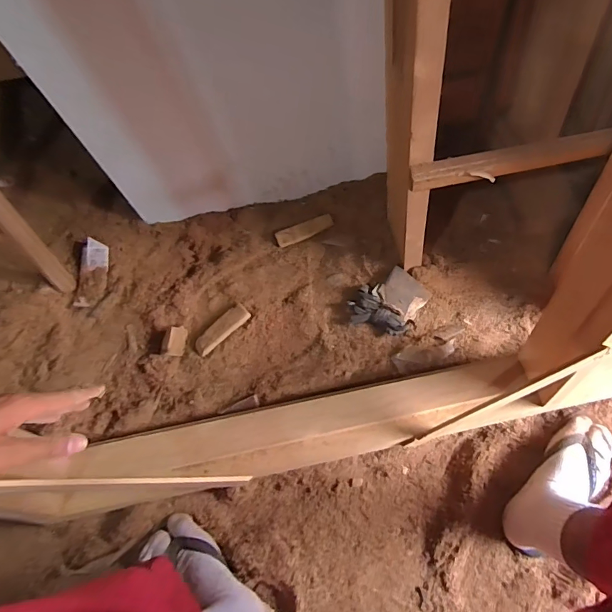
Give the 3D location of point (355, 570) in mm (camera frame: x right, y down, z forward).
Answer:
(88, 419, 709)

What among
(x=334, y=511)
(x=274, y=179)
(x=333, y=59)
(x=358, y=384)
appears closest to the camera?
(x=333, y=59)

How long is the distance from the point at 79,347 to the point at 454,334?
2.418 feet

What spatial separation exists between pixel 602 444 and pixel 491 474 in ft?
0.66

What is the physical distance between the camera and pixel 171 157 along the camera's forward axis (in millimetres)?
825

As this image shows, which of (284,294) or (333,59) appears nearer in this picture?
(333,59)

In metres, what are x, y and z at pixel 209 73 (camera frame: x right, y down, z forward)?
(-0.153, -0.378, 0.656)

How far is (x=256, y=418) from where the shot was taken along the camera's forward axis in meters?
0.77

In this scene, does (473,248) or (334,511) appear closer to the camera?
(334,511)

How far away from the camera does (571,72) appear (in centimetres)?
58.7

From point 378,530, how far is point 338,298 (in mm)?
409

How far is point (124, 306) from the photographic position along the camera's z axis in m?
0.90

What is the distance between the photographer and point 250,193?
3.017 feet

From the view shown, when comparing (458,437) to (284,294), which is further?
(284,294)

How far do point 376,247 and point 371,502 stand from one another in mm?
468

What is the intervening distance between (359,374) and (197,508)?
34.6 cm

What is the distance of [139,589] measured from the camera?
0.54 m

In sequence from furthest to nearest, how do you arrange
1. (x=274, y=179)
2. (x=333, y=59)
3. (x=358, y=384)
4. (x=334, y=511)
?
(x=274, y=179), (x=358, y=384), (x=334, y=511), (x=333, y=59)

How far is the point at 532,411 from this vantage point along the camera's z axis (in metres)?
0.70

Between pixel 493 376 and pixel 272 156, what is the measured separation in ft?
2.02

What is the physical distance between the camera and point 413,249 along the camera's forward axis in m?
0.76

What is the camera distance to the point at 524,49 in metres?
0.67

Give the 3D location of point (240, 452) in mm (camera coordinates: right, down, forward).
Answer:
(-101, 241, 755)
